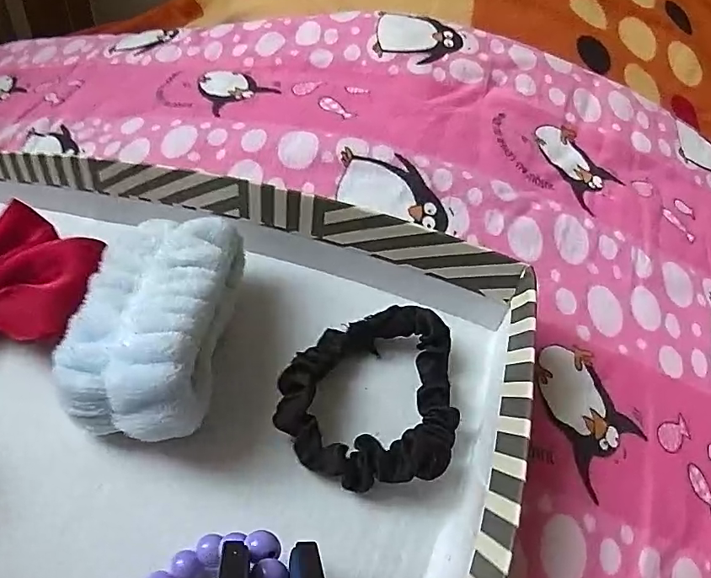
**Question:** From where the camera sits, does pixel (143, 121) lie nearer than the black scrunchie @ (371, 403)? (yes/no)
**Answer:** no

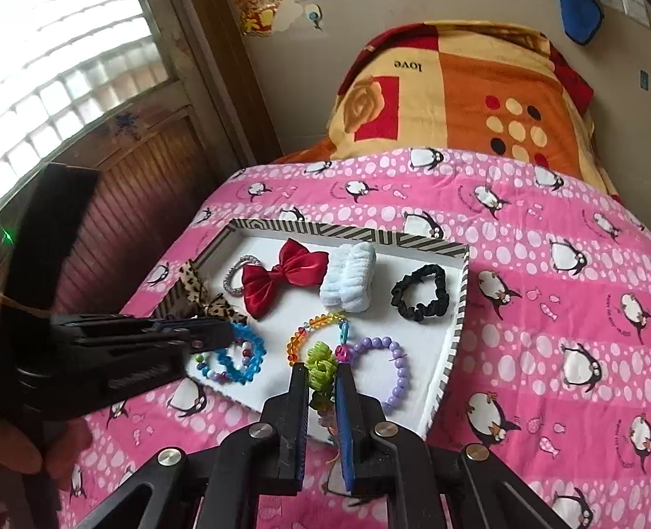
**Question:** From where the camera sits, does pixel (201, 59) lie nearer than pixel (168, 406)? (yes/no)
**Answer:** no

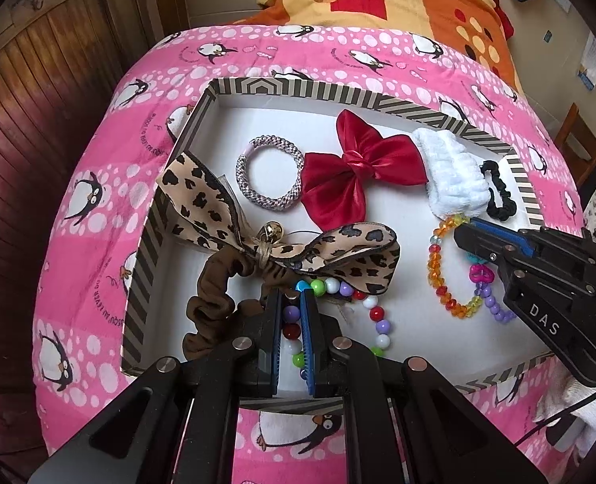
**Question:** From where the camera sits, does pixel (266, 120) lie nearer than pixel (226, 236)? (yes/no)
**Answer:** no

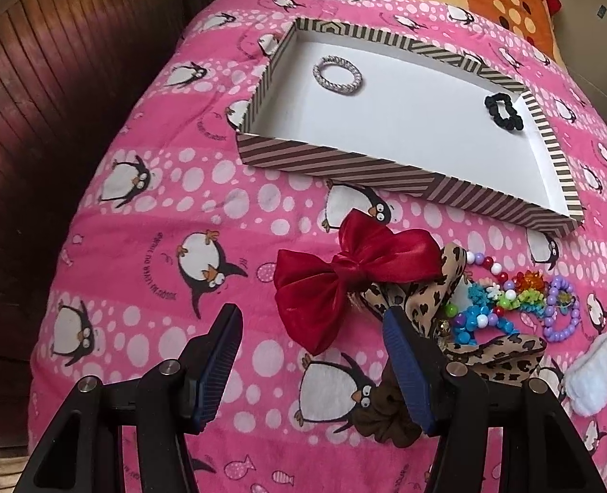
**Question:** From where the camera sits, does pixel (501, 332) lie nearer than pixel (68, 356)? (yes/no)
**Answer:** no

